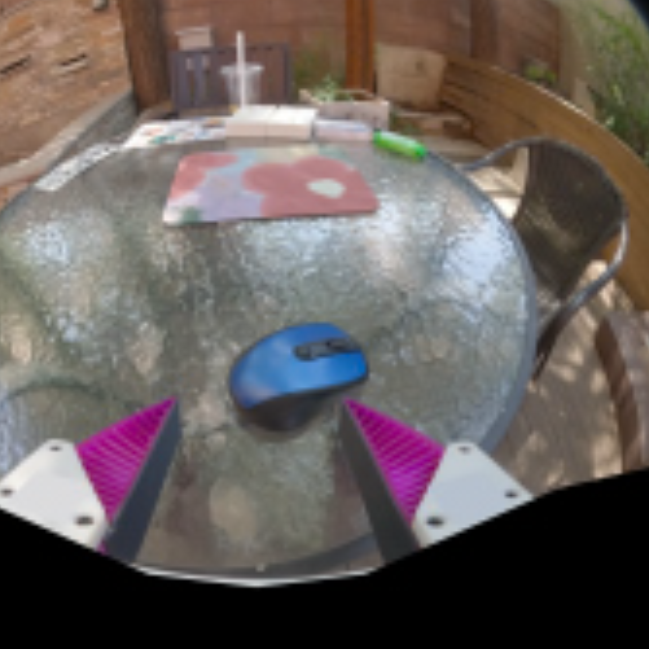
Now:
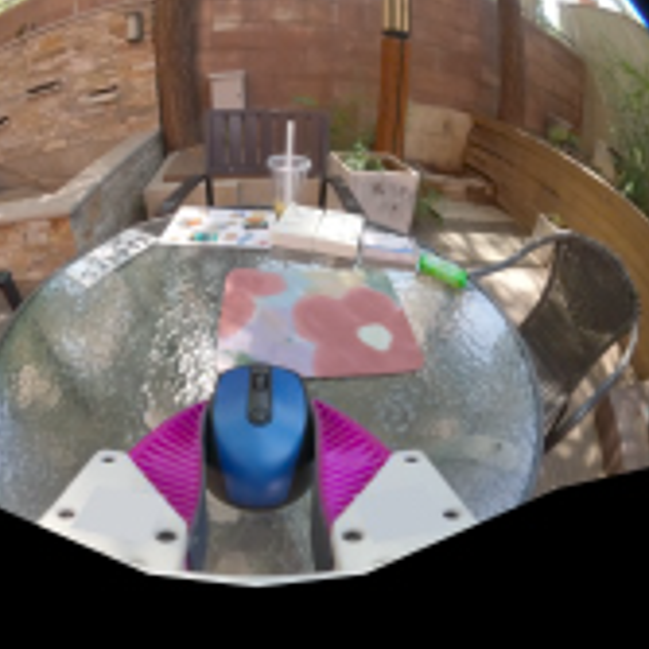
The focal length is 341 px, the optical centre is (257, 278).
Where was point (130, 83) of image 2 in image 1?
[98, 49]
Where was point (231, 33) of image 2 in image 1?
out of view
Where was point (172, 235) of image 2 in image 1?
[134, 142]
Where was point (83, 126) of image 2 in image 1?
[56, 96]
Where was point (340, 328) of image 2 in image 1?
[289, 183]
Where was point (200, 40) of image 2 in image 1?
[165, 1]
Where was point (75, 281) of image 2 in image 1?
[39, 191]
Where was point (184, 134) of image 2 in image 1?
[156, 90]
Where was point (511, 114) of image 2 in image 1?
[484, 52]
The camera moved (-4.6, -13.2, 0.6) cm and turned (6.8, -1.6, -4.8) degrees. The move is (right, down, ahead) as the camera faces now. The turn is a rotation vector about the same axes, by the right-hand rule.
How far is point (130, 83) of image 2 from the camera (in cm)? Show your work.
In image 1: (98, 49)
Lens distortion: too large to triangulate
Estimated depth ≈ 268.4 cm
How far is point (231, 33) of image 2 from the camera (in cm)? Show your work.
In image 1: out of view, so can't triangulate
Estimated depth ≈ 263.0 cm
